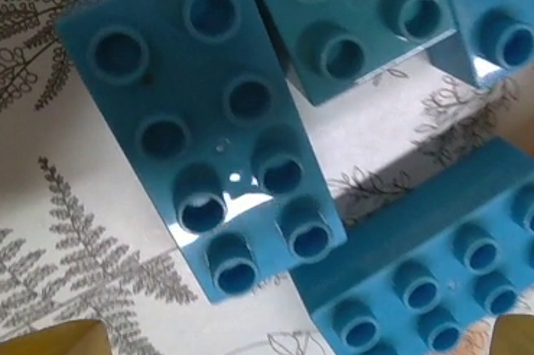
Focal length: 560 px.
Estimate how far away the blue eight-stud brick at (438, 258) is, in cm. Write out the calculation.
Real size ≈ 3.5 cm
Endpoints: (401, 199), (478, 321)
Apparent size = √((478 - 401)² + (321 - 199)²) = 144 px
Distance from the camera = focal length × real size / apparent size = 560 × 3.5 / 144 = 13.6 cm
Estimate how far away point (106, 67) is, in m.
0.090
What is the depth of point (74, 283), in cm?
12.6
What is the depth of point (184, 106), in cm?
9.8
